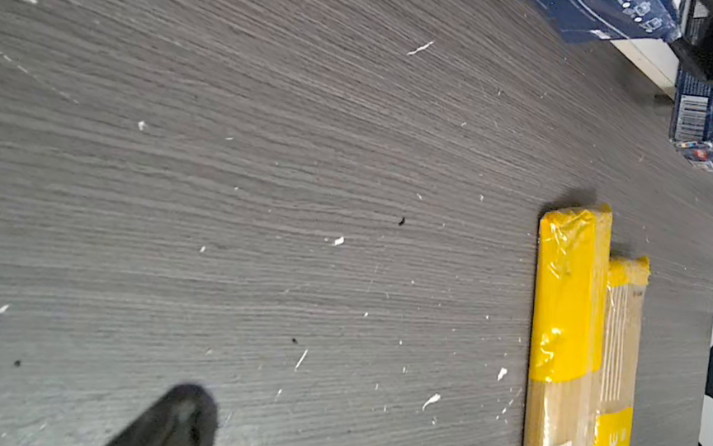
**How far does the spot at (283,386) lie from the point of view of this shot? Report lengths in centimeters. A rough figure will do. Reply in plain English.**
I'd say 31cm.

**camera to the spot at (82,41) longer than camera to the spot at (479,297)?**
No

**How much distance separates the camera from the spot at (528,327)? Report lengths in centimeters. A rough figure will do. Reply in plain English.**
Its depth is about 45cm.

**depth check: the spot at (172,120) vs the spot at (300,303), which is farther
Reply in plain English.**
The spot at (300,303) is farther.

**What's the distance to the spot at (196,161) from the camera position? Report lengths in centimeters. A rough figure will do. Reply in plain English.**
The camera is 26cm from the spot at (196,161).

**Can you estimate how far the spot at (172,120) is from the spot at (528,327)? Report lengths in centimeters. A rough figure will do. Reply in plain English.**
Roughly 32cm.

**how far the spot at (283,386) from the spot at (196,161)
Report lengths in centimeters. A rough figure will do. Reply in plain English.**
It comes to 12cm.

